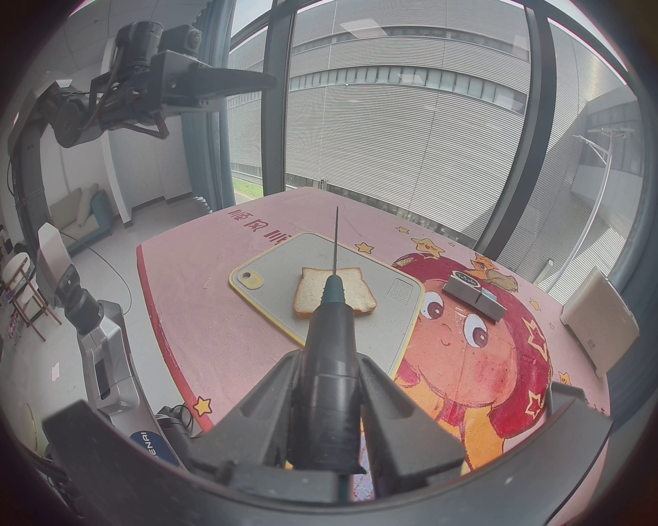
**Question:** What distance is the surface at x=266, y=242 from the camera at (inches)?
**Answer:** 13.2

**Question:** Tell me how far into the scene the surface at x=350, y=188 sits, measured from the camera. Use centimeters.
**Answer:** 106.1

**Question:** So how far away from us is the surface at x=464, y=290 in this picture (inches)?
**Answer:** 9.9

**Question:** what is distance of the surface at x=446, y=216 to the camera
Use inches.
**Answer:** 30.7

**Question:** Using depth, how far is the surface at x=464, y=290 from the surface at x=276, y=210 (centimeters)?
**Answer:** 45.7

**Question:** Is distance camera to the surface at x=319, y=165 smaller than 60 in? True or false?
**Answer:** true

